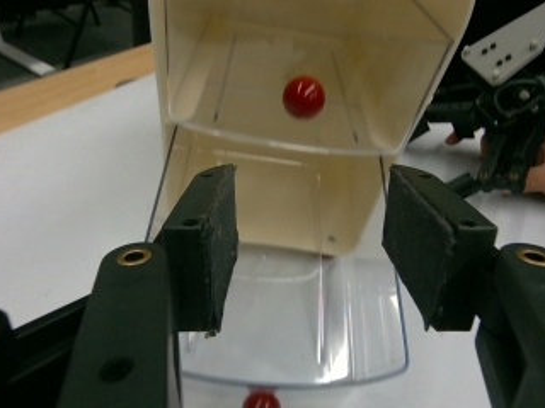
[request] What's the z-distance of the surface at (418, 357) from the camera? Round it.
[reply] 22 centimeters.
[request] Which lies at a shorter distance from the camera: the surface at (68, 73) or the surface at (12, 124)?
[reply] The surface at (12, 124).
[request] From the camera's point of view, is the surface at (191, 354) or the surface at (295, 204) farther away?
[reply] The surface at (295, 204).
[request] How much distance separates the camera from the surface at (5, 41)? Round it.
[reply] 176 centimeters.
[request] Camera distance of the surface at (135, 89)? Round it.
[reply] 40 centimeters.
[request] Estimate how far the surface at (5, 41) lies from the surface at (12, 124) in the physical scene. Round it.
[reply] 184 centimeters.
